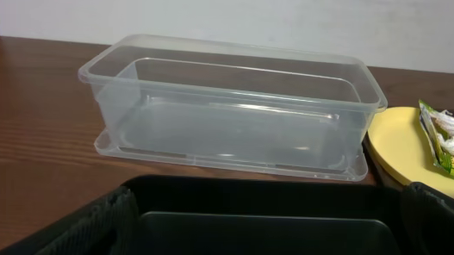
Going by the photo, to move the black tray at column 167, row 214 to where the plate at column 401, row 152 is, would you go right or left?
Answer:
right
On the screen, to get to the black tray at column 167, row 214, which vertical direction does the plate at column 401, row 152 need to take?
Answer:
down
